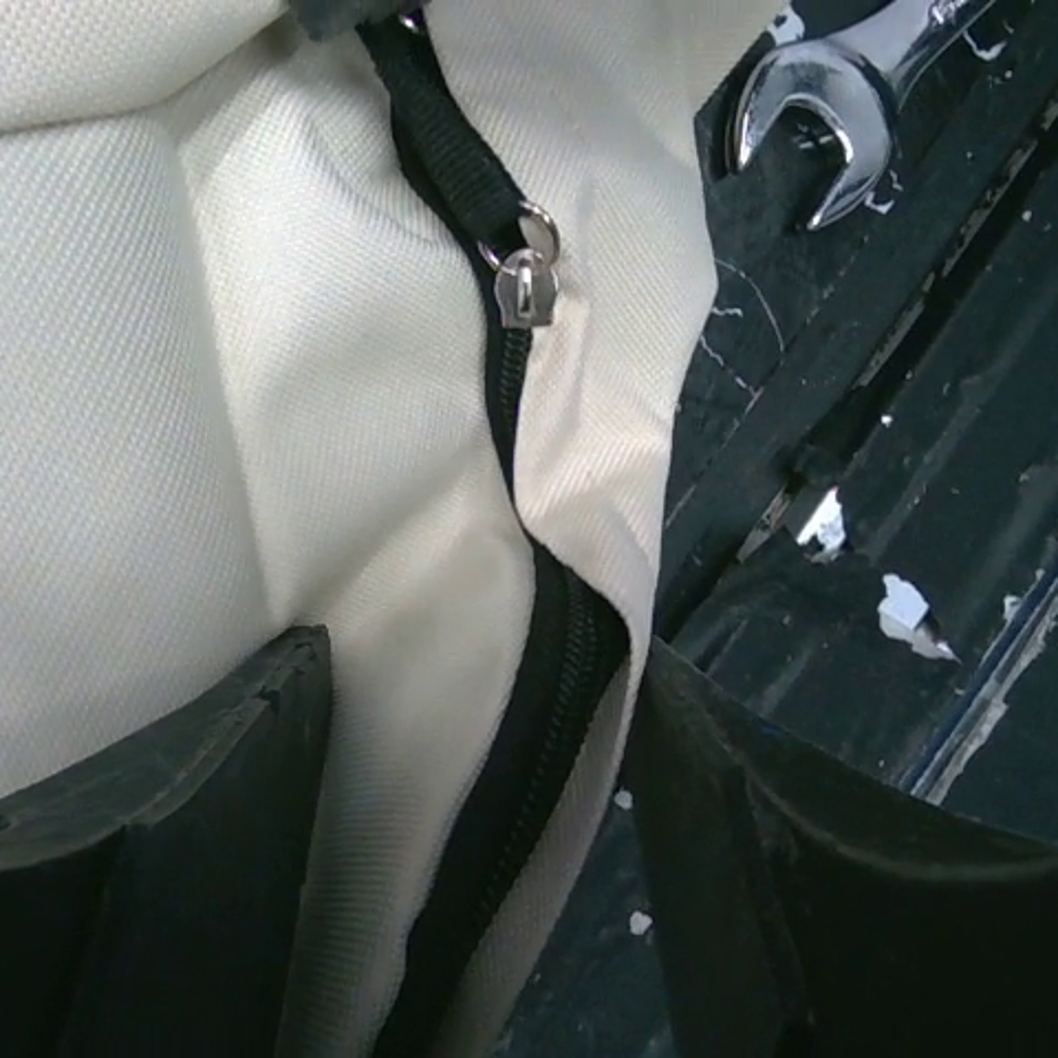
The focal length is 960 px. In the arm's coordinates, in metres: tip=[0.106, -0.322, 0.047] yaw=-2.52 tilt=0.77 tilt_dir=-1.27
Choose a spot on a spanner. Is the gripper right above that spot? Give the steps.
Spanner: at (843, 76)
Where the gripper would land: (469, 651)
Gap right in the picture: about 0.082 m
Gap up in the picture: about 0.101 m
Picture right, in the arm's axes = (cos(yaw), sin(yaw)) = (cos(-2.52), sin(-2.52)) = (-0.813, -0.582)
Picture up, in the arm's axes = (-sin(yaw), cos(yaw)) = (0.582, -0.813)
Move = gap right * picture right + gap up * picture up = 0.082 * (-0.813, -0.582) + 0.101 * (0.582, -0.813) = (-0.008, -0.130) m
Goal = tip + move = (0.106, -0.322) + (-0.008, -0.130) = (0.098, -0.452) m
Distance to move = sqrt((-0.008)^2 + (-0.130)^2) = 0.130 m
Lined up (within 0.02 m)? 0.130 >= 0.02, so no
